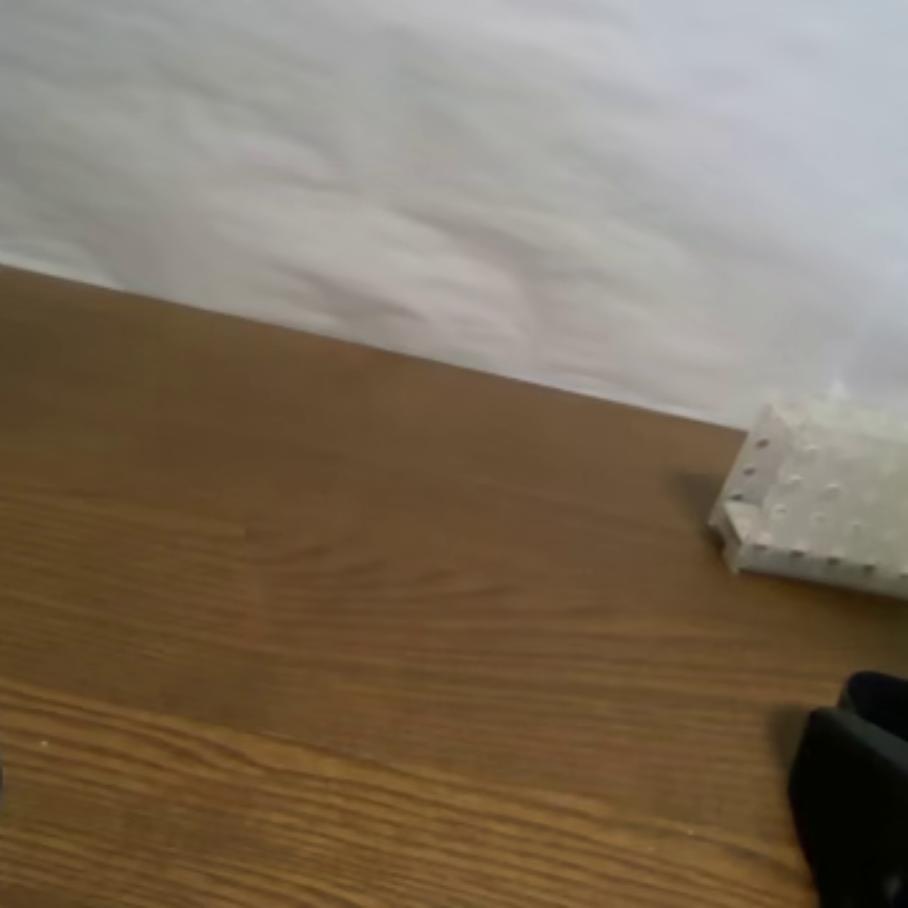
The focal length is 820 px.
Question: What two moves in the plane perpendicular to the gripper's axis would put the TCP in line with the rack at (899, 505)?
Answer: Move the gripper 25.7 centimetres right and 14.8 centimetres down.

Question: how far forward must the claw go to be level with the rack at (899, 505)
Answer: Roughly 33.0 centimetres ahead of the tips.

